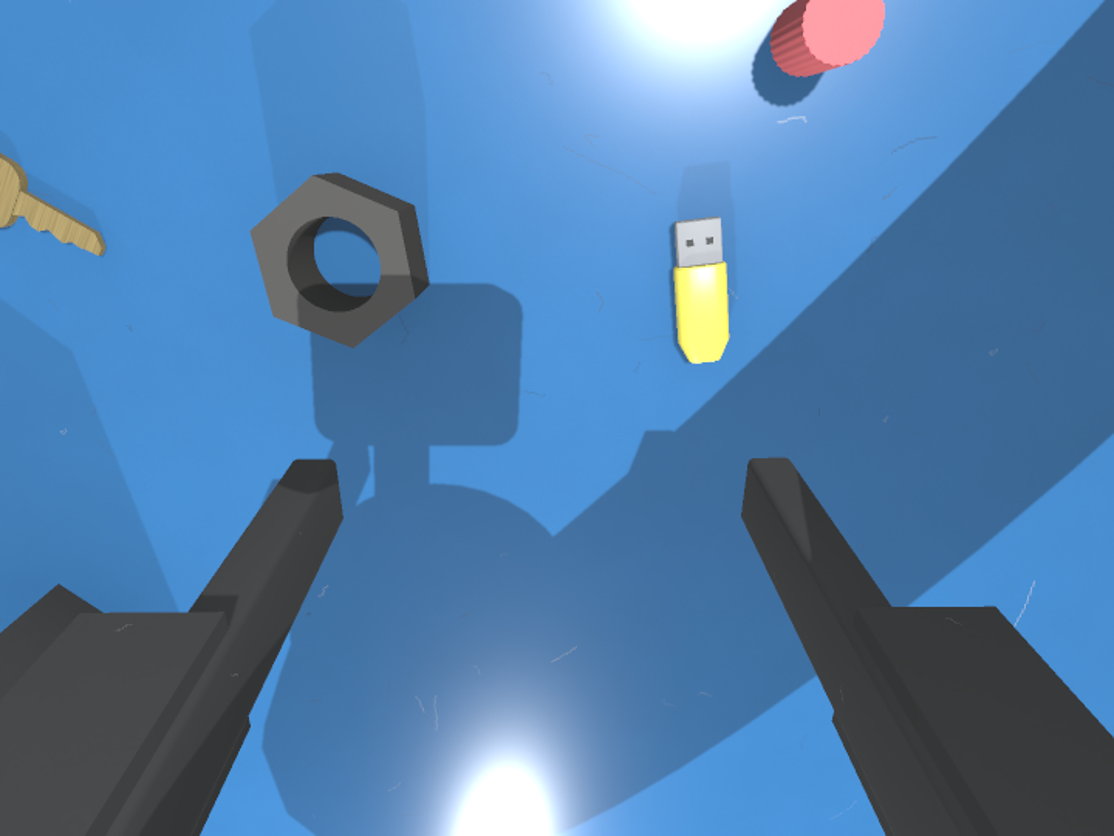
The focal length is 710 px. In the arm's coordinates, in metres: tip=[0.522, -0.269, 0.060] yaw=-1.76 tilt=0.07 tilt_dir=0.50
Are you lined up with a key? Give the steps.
Key: at (41, 211)
Spot straight below the gripper: (553, 374)
Error right in the image ≈ -0.143 m
Error up in the image ≈ 0.047 m
Image right, in the arm's axes = (cos(yaw), sin(yaw)) = (cos(-1.76), sin(-1.76)) = (-0.188, -0.982)
Image up, in the arm's axes = (-sin(yaw), cos(yaw)) = (0.982, -0.188)
Move = error right × image right + error up × image up = -0.143 × (-0.188, -0.982) + 0.047 × (0.982, -0.188) = (0.073, 0.132) m
Goal = tip + move = (0.522, -0.269) + (0.073, 0.132) = (0.595, -0.137) m
Length of the move = √(0.073² + 0.132²) = 0.151 m
Lined up (within 0.02 m)? 0.151 ≥ 0.02, so no
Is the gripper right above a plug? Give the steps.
Plug: at (701, 290)
Spot straight below the gripper: (553, 374)
Error right in the image ≈ 0.040 m
Error up in the image ≈ 0.028 m
Image right, in the arm's axes = (cos(yaw), sin(yaw)) = (cos(-1.76), sin(-1.76)) = (-0.188, -0.982)
Image up, in the arm's axes = (-sin(yaw), cos(yaw)) = (0.982, -0.188)
Move = error right × image right + error up × image up = 0.040 × (-0.188, -0.982) + 0.028 × (0.982, -0.188) = (0.020, -0.045) m
Goal = tip + move = (0.522, -0.269) + (0.020, -0.045) = (0.542, -0.314) m
Length of the move = √(0.020² + (-0.045)²) = 0.049 m
Lined up (within 0.02 m)? 0.049 ≥ 0.02, so no
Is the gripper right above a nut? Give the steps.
Nut: at (300, 270)
Spot straight below the gripper: (553, 374)
Error right in the image ≈ -0.068 m
Error up in the image ≈ 0.033 m
Image right, in the arm's axes = (cos(yaw), sin(yaw)) = (cos(-1.76), sin(-1.76)) = (-0.188, -0.982)
Image up, in the arm's axes = (-sin(yaw), cos(yaw)) = (0.982, -0.188)
Move = error right × image right + error up × image up = -0.068 × (-0.188, -0.982) + 0.033 × (0.982, -0.188) = (0.045, 0.061) m
Goal = tip + move = (0.522, -0.269) + (0.045, 0.061) = (0.567, -0.208) m
Length of the move = √(0.045² + 0.061²) = 0.076 m
Lined up (within 0.02 m)? 0.076 ≥ 0.02, so no
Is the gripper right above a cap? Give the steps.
Cap: at (825, 34)
Spot straight below the gripper: (553, 374)
Error right in the image ≈ 0.060 m
Error up in the image ≈ 0.088 m
Image right, in the arm's axes = (cos(yaw), sin(yaw)) = (cos(-1.76), sin(-1.76)) = (-0.188, -0.982)
Image up, in the arm's axes = (-sin(yaw), cos(yaw)) = (0.982, -0.188)
Move = error right × image right + error up × image up = 0.060 × (-0.188, -0.982) + 0.088 × (0.982, -0.188) = (0.075, -0.075) m
Goal = tip + move = (0.522, -0.269) + (0.075, -0.075) = (0.597, -0.344) m
Length of the move = √(0.075² + (-0.075)²) = 0.106 m
Lined up (within 0.02 m)? 0.106 ≥ 0.02, so no
